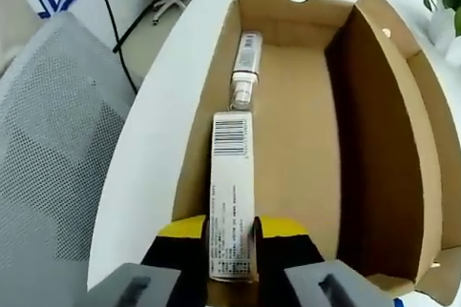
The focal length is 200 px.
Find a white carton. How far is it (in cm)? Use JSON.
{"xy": [232, 182], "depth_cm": 12.5}
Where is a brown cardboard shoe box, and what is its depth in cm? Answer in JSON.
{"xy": [359, 155], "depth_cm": 16.8}
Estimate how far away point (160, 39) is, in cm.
154.6
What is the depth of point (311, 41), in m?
0.248
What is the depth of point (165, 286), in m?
0.047
